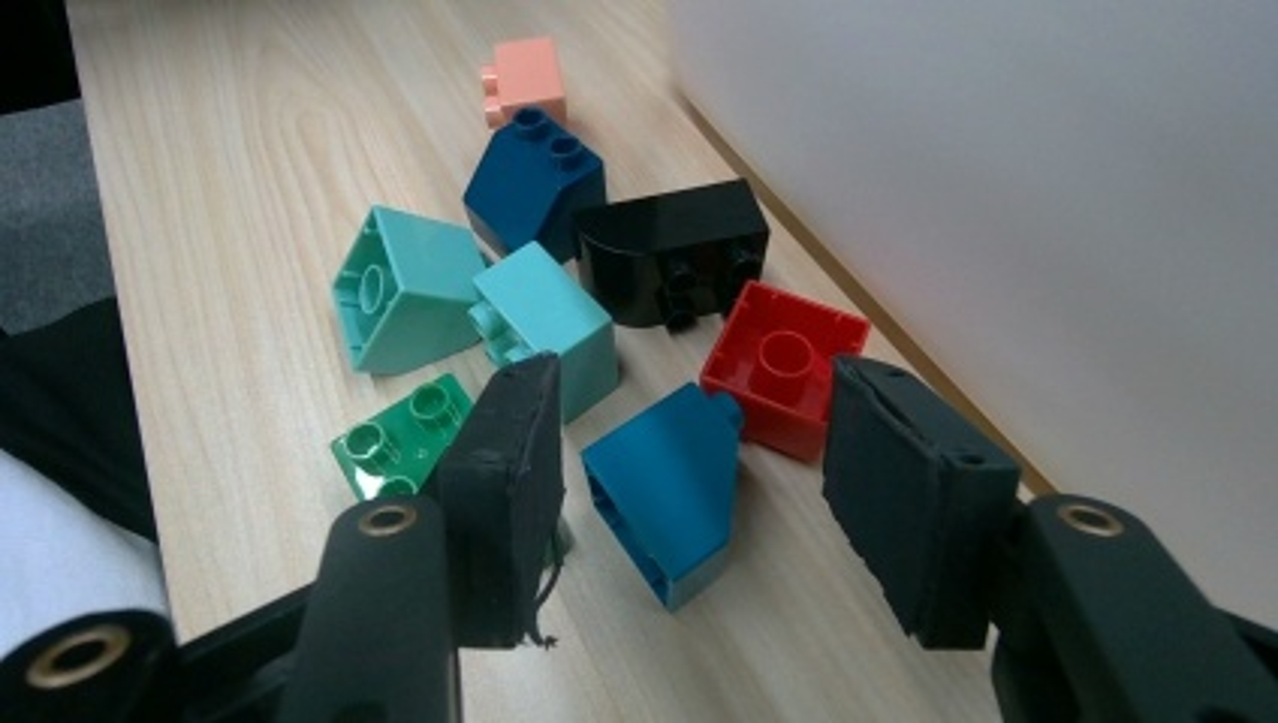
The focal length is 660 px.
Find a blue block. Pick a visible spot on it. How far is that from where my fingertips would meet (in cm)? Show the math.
Where the fingertips would meet: at (689, 398), depth ~ 11.2 cm
Blue block: at (664, 459), depth ~ 12.9 cm
Forward = object depth - fingertip depth = 12.9 - 11.2 = 1.7 cm
Right of the fingertips ~ -0.4 cm
Down from the fingertips ~ 1.3 cm
Distance = sqrt(forward**2 + right**2 + down**2) = sqrt(1.7**2 + (-0.4)**2 + 1.3**2) = 2.2 cm
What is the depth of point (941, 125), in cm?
12.3
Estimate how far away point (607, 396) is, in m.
0.172
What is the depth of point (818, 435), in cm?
14.7
